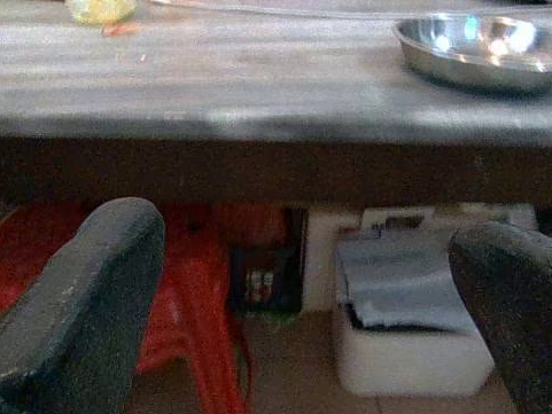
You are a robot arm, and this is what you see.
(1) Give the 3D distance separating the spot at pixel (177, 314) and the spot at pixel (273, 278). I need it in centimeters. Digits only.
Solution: 48.6
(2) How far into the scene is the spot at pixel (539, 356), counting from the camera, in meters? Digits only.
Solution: 0.073
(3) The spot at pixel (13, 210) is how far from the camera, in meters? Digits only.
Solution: 0.640
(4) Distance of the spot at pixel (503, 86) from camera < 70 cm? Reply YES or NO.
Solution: YES
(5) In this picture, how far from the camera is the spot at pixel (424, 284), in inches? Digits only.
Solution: 31.6
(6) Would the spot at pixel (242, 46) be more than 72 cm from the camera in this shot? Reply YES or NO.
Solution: NO
